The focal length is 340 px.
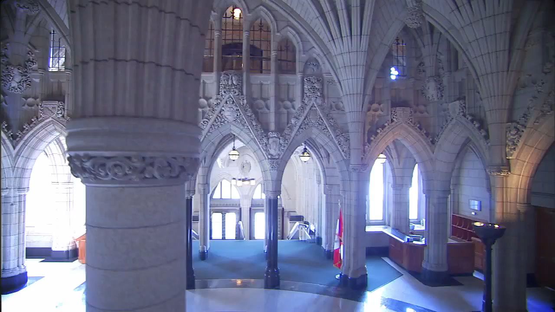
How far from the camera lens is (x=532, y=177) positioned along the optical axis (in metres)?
7.82

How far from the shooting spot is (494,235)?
19.6 feet

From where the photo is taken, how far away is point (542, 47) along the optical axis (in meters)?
7.30

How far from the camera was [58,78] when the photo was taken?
10.8 metres

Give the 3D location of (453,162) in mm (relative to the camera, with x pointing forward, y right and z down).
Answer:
(11031, 5711, 204)

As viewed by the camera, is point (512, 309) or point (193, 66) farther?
point (512, 309)

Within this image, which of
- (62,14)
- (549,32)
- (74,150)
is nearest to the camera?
(74,150)

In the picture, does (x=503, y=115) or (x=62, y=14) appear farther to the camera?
(x=62, y=14)

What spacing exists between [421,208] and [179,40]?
633 inches

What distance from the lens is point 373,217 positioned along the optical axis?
15.9 metres

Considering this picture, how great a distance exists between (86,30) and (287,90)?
351 inches

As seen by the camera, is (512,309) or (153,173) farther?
(512,309)

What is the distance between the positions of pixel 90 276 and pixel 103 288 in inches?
6.7

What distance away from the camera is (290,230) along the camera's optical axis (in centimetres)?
2095

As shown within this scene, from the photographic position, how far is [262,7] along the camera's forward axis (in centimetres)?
1090

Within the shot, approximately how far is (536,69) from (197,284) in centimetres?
1068

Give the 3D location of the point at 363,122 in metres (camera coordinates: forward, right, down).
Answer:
(10.17, 2.56, -1.00)

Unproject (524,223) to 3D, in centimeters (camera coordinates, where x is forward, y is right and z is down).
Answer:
(787, 571, 156)

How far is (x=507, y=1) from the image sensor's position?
23.5 ft

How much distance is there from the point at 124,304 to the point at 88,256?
1.59 ft

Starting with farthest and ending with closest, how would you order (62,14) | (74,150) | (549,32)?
(62,14) → (549,32) → (74,150)

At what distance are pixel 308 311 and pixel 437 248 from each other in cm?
516

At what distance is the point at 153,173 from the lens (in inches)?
102
